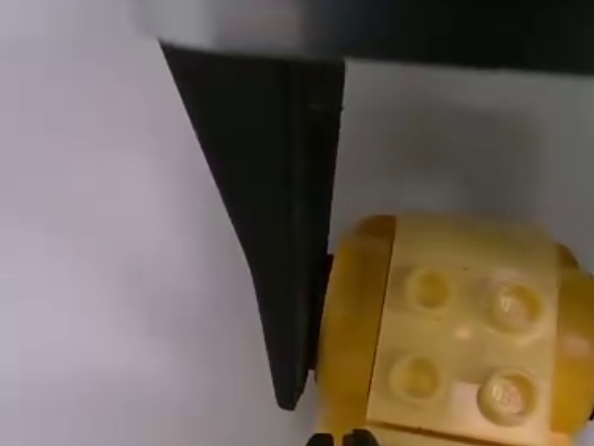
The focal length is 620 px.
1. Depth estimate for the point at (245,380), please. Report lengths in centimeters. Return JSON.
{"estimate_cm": 14.6}
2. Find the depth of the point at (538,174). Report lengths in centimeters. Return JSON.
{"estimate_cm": 16.1}
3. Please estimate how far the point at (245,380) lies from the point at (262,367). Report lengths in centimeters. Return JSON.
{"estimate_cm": 0.5}
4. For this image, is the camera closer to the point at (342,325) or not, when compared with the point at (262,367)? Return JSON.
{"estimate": true}
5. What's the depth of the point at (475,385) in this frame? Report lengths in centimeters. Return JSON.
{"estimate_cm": 10.2}
